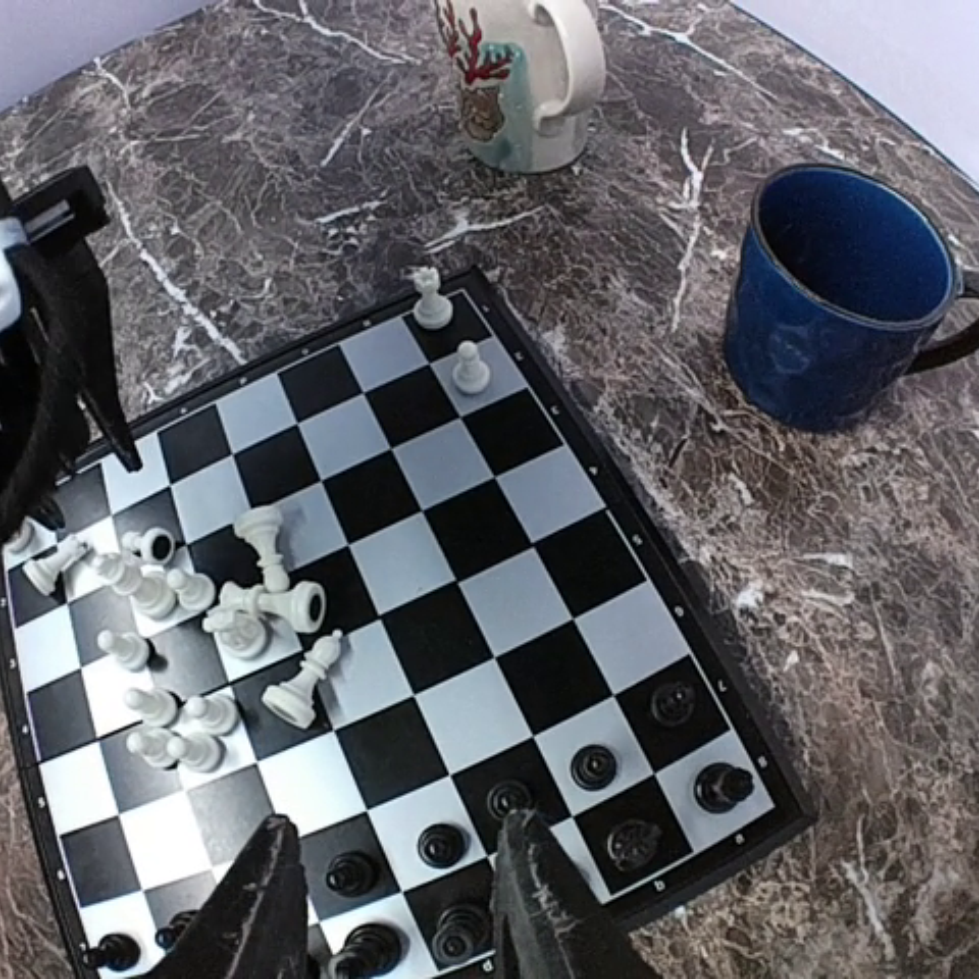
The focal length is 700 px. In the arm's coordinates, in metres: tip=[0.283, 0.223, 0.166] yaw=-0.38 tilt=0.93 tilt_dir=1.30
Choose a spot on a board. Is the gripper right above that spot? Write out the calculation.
Board: pixel (512, 610)
Spot straight below the gripper: (464, 832)
Error right in the image ~ 0.020 m
Error up in the image ~ 0.078 m
Image right, in the arm's axes = (cos(yaw), sin(yaw)) = (cos(-0.38), sin(-0.38)) = (0.929, -0.371)
Image up, in the arm's axes = (-sin(yaw), cos(yaw)) = (0.371, 0.929)
Move = error right * image right + error up * image up = 0.020 * (0.929, -0.371) + 0.078 * (0.371, 0.929) = (0.048, 0.065) m
Target = tip + move = (0.283, 0.223) + (0.048, 0.065) = (0.331, 0.288) m
Length of the move = sqrt(0.048**2 + 0.065**2) = 0.081 m
Lined up (within 0.02 m)? 0.081 >= 0.02, so no
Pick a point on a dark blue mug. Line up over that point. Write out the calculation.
Dark blue mug: pixel (849, 284)
Spot straight below the gripper: (464, 832)
Error right in the image ~ 0.191 m
Error up in the image ~ 0.208 m
Image right, in the arm's axes = (cos(yaw), sin(yaw)) = (cos(-0.38), sin(-0.38)) = (0.929, -0.371)
Image up, in the arm's axes = (-sin(yaw), cos(yaw)) = (0.371, 0.929)
Move = error right * image right + error up * image up = 0.191 * (0.929, -0.371) + 0.208 * (0.371, 0.929) = (0.255, 0.122) m
Target = tip + move = (0.283, 0.223) + (0.255, 0.122) = (0.538, 0.345) m
Length of the move = sqrt(0.255**2 + 0.122**2) = 0.283 m
Lined up to begin with (within 0.02 m)? 0.283 >= 0.02, so no
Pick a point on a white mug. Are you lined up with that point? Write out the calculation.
White mug: pixel (527, 56)
Spot straight below the gripper: (464, 832)
Error right in the image ~ 0.055 m
Error up in the image ~ 0.329 m
Image right, in the arm's axes = (cos(yaw), sin(yaw)) = (cos(-0.38), sin(-0.38)) = (0.929, -0.371)
Image up, in the arm's axes = (-sin(yaw), cos(yaw)) = (0.371, 0.929)
Move = error right * image right + error up * image up = 0.055 * (0.929, -0.371) + 0.329 * (0.371, 0.929) = (0.173, 0.285) m
Target = tip + move = (0.283, 0.223) + (0.173, 0.285) = (0.456, 0.508) m
Length of the move = sqrt(0.173**2 + 0.285**2) = 0.333 m
Lined up (within 0.02 m)? 0.333 >= 0.02, so no
